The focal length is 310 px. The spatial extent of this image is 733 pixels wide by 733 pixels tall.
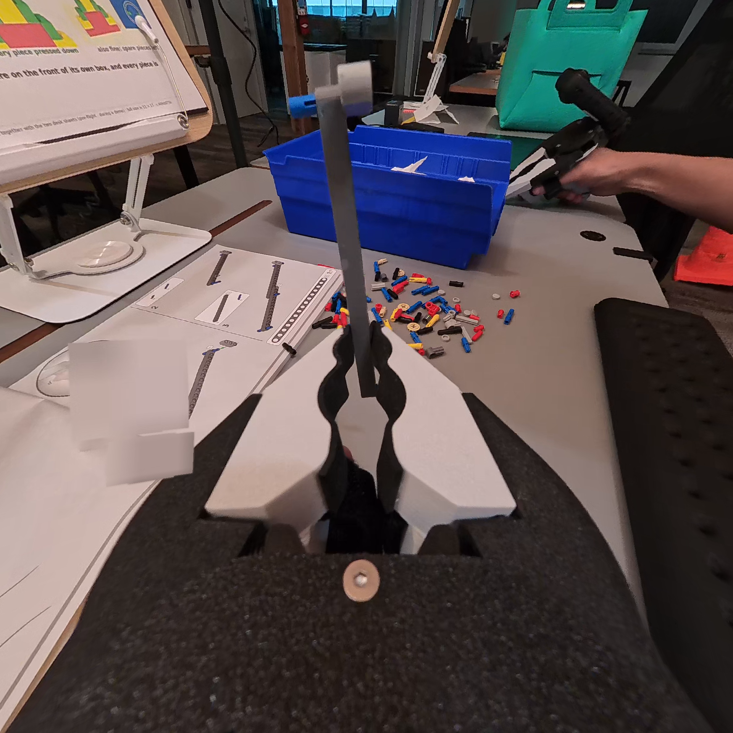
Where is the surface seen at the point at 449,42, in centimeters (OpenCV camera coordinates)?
(82.2, -320.7, 304.5)

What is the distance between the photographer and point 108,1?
0.288 m

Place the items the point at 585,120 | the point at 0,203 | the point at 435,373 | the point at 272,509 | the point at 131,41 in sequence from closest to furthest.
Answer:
the point at 272,509 → the point at 435,373 → the point at 0,203 → the point at 131,41 → the point at 585,120

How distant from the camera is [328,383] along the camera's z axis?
0.331 feet

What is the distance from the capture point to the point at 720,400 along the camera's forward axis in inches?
9.07

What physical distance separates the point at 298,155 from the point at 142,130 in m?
0.206

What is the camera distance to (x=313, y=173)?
37.5cm

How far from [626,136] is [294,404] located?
143.5 cm

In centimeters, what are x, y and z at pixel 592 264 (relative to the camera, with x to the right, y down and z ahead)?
(30.2, -13.6, 41.1)

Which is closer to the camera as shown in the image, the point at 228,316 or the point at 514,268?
the point at 228,316

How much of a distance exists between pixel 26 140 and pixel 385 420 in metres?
0.356

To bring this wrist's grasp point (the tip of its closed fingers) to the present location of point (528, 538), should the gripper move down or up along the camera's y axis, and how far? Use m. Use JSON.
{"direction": "down", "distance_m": 0.048}

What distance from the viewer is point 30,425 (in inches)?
8.52

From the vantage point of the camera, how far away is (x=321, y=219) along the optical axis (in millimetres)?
420

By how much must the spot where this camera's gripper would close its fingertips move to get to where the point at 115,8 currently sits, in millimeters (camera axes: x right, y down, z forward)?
(-238, -326, 139)

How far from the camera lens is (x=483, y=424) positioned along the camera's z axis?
0.085 m

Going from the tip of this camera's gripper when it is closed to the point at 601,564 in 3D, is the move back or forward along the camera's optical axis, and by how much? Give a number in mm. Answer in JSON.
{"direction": "back", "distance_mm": 97}

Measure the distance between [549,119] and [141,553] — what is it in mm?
1362

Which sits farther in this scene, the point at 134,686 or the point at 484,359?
the point at 484,359

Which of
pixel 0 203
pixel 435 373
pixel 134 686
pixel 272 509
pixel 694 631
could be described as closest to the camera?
pixel 134 686

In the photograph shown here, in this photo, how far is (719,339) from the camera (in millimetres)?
280

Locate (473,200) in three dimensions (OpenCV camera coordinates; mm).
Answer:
(114, -176, 326)

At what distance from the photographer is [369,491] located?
20.2 centimetres

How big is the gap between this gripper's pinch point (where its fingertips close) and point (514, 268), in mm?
331

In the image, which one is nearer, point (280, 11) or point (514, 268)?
point (514, 268)

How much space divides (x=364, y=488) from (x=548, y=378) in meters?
0.187

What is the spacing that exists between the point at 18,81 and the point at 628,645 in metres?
0.448
